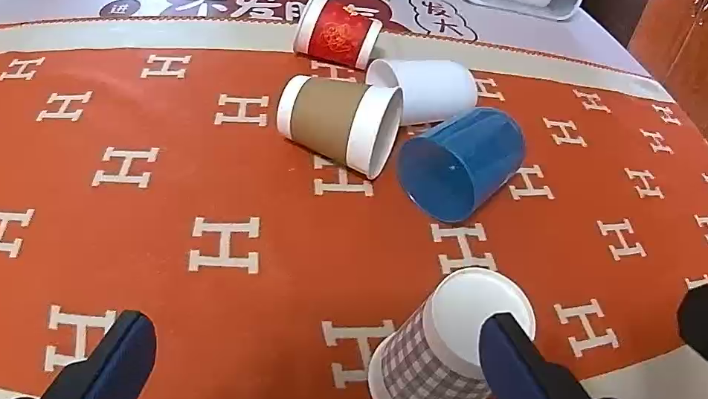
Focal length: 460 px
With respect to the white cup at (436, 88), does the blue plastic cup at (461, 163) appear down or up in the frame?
Down

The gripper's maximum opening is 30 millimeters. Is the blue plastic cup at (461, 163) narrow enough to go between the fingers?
No

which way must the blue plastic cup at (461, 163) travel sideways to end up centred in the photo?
Left

